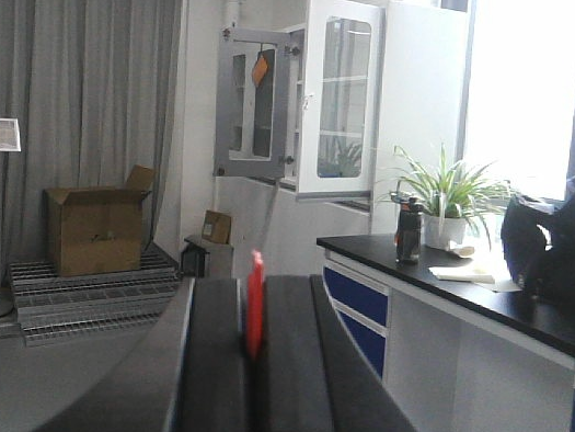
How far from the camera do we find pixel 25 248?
3.51 m

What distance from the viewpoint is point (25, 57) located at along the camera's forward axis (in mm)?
3250

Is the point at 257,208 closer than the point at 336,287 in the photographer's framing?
No

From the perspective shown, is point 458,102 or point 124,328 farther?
point 124,328

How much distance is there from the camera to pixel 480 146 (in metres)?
2.73

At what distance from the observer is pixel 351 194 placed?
223.3 centimetres

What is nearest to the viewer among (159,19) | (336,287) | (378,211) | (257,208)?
(336,287)

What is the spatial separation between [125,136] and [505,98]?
7.853 feet

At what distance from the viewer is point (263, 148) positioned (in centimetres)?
304.3

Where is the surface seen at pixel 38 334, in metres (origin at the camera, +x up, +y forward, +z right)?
(-0.605, 2.744, -1.265)

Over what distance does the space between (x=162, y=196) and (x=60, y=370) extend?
1630 mm

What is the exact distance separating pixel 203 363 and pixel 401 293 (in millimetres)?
1800

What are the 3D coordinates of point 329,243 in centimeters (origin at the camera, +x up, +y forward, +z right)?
(-10.6, 209.3, 15.8)

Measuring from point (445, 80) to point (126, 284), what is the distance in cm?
210.6

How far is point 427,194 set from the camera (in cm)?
205.6

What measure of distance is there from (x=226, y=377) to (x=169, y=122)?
12.425ft

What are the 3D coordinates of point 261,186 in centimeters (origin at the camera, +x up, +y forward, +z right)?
(17.2, 319.2, -15.5)

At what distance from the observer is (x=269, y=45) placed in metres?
2.89

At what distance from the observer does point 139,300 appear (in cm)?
307.8

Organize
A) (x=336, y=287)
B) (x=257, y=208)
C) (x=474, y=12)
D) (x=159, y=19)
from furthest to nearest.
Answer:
1. (x=159, y=19)
2. (x=257, y=208)
3. (x=474, y=12)
4. (x=336, y=287)

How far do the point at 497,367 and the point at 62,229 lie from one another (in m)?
2.31

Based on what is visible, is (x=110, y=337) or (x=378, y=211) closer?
(x=378, y=211)

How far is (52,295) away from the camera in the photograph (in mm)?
2966
